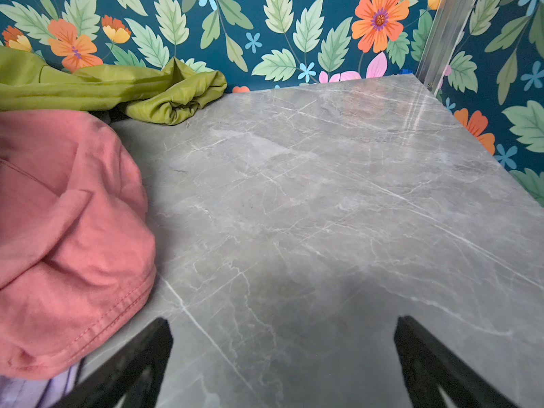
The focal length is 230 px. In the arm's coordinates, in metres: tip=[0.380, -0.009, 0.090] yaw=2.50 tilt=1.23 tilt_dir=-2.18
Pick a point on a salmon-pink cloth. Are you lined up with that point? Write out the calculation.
Salmon-pink cloth: at (47, 230)
Spot straight below the gripper: (289, 364)
Gap right in the picture ≈ -0.177 m
Gap up in the picture ≈ 0.074 m
Picture right, in the arm's axes = (cos(yaw), sin(yaw)) = (cos(2.50), sin(2.50)) = (-0.801, 0.598)
Picture up, in the arm's axes = (-sin(yaw), cos(yaw)) = (-0.598, -0.801)
Move = gap right * picture right + gap up * picture up = -0.177 * (-0.801, 0.598) + 0.074 * (-0.598, -0.801) = (0.098, -0.165) m
New position = tip + move = (0.380, -0.009) + (0.098, -0.165) = (0.478, -0.174) m
Distance to move = sqrt(0.098^2 + (-0.165)^2) = 0.192 m
Lined up (within 0.02 m)? 0.192 >= 0.02, so no
